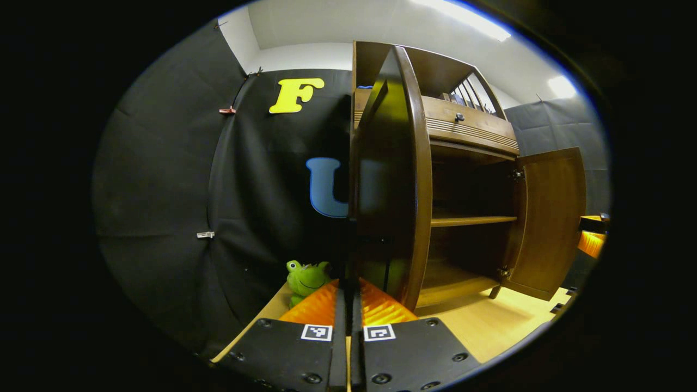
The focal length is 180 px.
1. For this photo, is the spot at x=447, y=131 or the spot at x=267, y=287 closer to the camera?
spot at x=447, y=131
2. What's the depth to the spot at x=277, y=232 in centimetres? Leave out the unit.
78.4
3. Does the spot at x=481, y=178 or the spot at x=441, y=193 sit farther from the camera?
spot at x=441, y=193
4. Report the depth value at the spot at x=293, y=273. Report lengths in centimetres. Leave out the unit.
47.5
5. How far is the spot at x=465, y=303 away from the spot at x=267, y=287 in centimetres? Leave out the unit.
94.9
